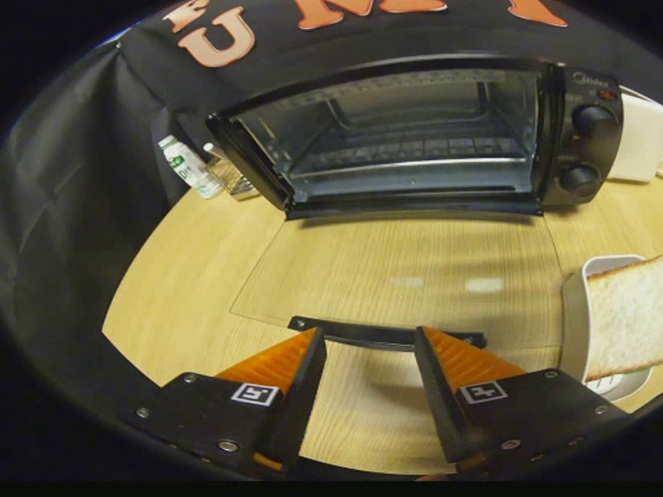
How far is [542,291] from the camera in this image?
0.171 m

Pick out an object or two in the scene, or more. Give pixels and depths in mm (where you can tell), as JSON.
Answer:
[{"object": "green label", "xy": [190, 168], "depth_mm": 509}, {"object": "white dish", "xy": [577, 304], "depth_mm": 126}, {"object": "white appliance", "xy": [638, 136]}, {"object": "black toaster oven", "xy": [413, 132]}]

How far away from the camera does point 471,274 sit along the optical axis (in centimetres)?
21.4

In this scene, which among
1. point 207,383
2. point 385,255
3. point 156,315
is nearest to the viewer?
point 207,383

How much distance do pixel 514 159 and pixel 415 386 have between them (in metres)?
0.251

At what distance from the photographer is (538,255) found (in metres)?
0.191

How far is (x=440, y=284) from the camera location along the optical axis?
0.223m

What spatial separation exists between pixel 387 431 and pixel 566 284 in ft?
0.653

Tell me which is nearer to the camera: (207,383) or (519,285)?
(207,383)

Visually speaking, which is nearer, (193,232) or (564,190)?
(564,190)

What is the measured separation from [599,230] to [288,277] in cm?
34.8

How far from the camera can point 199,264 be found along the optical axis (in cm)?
40.9

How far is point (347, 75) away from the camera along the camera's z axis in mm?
168

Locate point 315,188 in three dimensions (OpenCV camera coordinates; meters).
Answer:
(-0.022, -0.087, 0.335)

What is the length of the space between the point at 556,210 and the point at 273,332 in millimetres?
335

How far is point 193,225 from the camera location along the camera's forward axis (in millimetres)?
515

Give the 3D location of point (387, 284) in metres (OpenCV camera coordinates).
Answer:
(0.052, 0.039, 0.247)

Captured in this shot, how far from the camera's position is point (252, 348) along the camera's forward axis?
262mm
